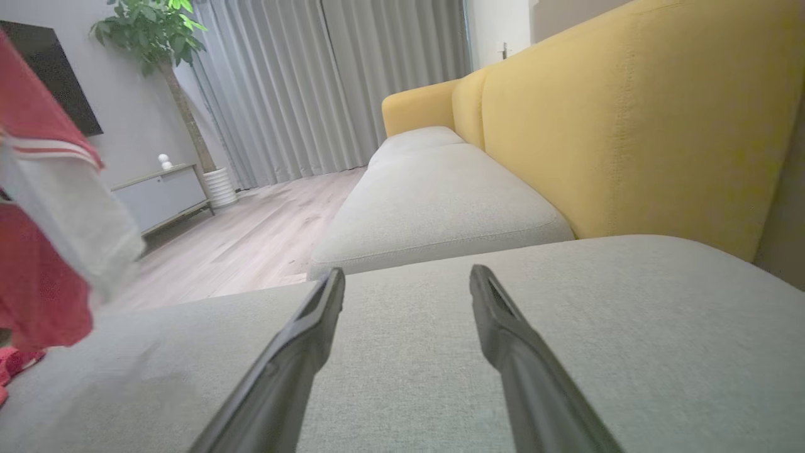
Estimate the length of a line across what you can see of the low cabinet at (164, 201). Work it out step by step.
Real size ~ 36.3 cm
Edges: (152, 174), (173, 220)
Size in the image = sqrt((173 - 152)**2 + (220 - 174)**2) = 51 px
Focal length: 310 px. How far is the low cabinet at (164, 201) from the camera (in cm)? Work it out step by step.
Distance from the camera = focal length * real size / size in the image = 310 * 36.3 / 51 = 220.6 cm
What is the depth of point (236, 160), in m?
3.719
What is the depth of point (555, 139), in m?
0.666
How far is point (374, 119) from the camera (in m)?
3.479
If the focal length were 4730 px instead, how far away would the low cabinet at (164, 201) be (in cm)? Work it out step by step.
Distance from the camera = focal length * real size / size in the image = 4730 * 36.3 / 51 = 3366.6 cm
